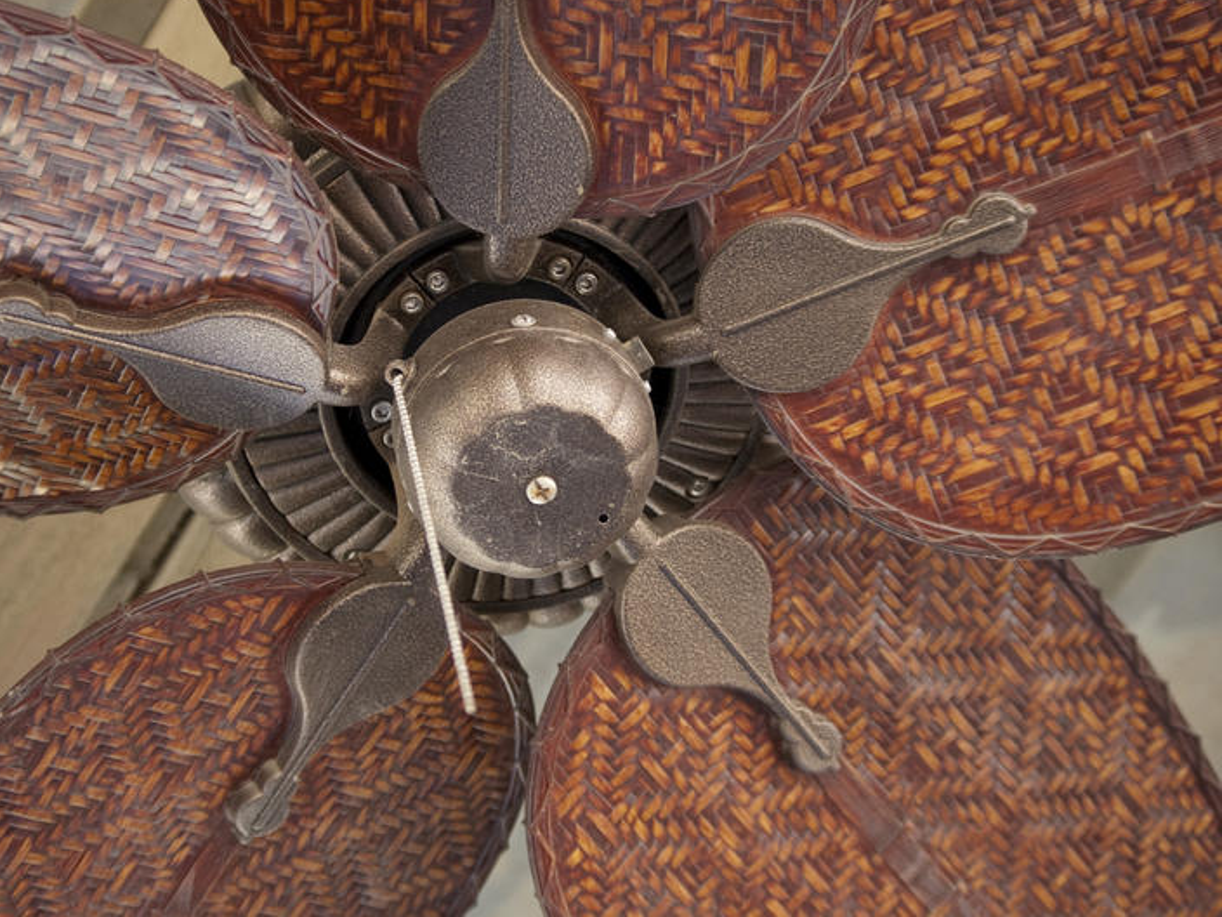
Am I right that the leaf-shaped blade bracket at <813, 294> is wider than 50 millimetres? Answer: Yes.
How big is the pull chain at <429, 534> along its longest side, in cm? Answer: 16.5 centimetres.
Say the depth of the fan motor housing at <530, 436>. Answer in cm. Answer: 102.3 centimetres.
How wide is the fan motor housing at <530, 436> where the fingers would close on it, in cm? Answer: 11.8 centimetres.
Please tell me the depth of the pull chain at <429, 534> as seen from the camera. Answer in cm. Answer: 102.7 centimetres.
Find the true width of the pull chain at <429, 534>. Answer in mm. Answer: 4 millimetres.
